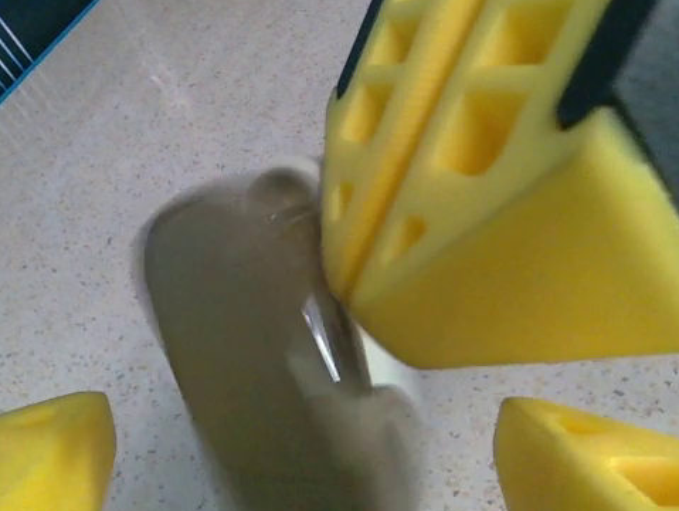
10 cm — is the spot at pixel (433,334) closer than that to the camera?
Yes
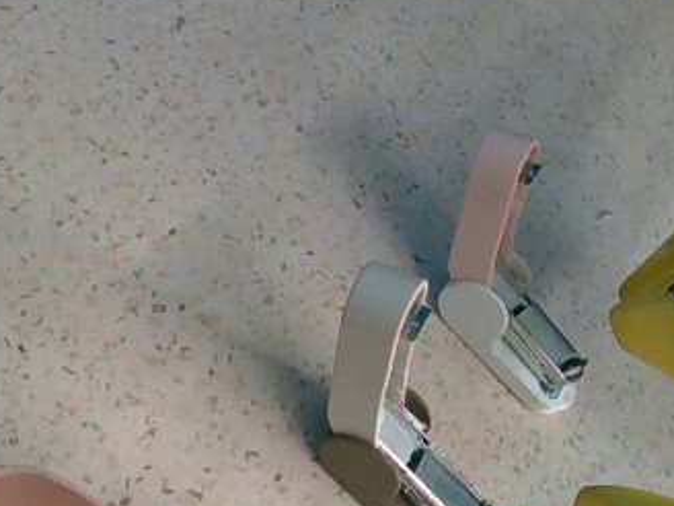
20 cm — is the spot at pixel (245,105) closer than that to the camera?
No
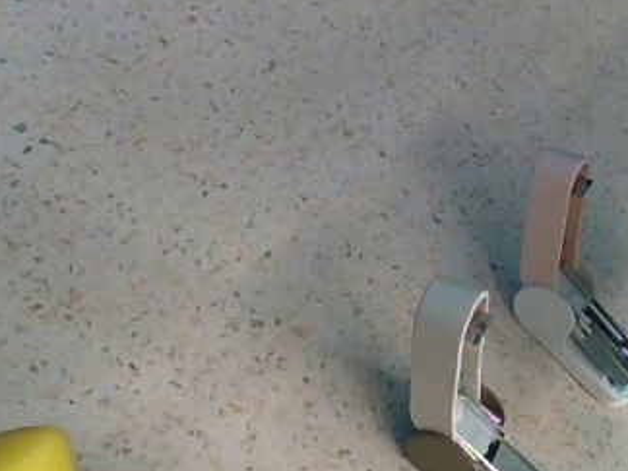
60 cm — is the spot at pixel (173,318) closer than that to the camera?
Yes
